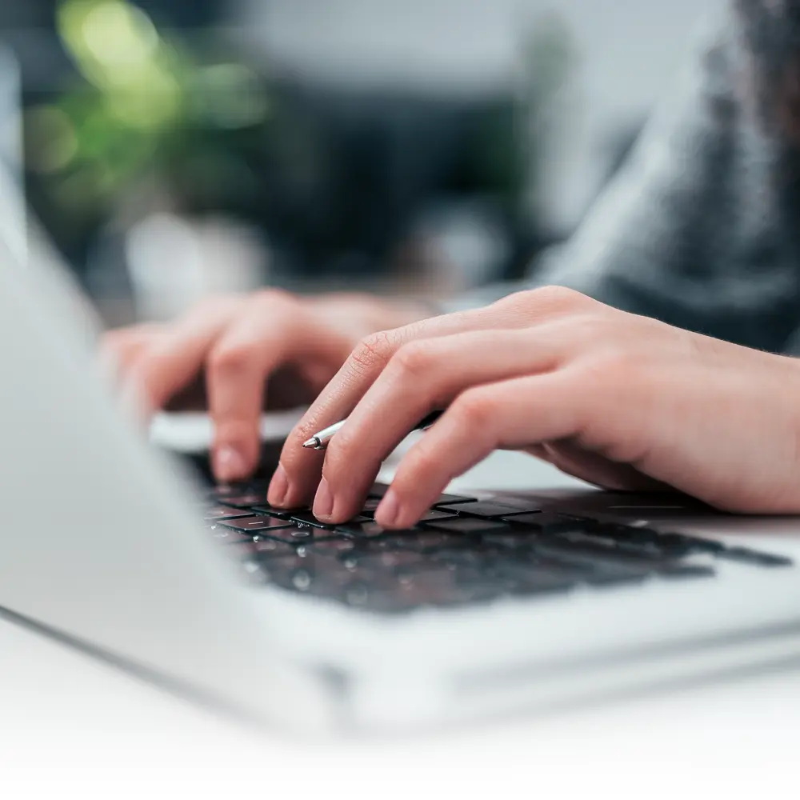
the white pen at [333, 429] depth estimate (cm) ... 60.7
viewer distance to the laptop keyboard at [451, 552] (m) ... 0.520
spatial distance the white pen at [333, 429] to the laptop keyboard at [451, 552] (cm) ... 10.5
